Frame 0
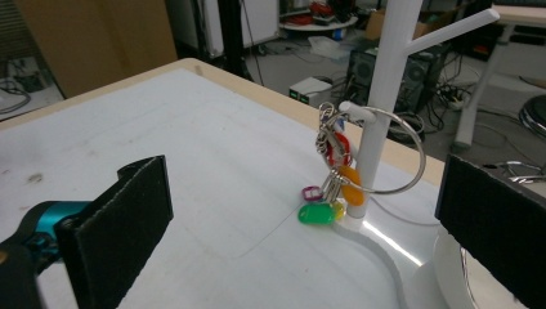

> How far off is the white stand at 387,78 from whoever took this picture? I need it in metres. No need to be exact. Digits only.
0.20
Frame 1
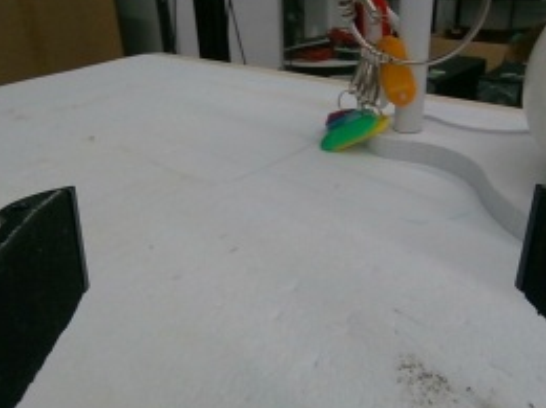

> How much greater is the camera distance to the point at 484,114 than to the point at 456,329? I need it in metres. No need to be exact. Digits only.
0.19
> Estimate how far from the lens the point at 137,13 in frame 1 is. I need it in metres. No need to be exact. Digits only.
2.12
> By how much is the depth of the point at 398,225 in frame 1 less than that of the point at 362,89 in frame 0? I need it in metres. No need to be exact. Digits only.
1.41
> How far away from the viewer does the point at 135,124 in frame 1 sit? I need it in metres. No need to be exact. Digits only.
0.41
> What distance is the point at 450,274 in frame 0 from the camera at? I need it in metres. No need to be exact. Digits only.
0.19
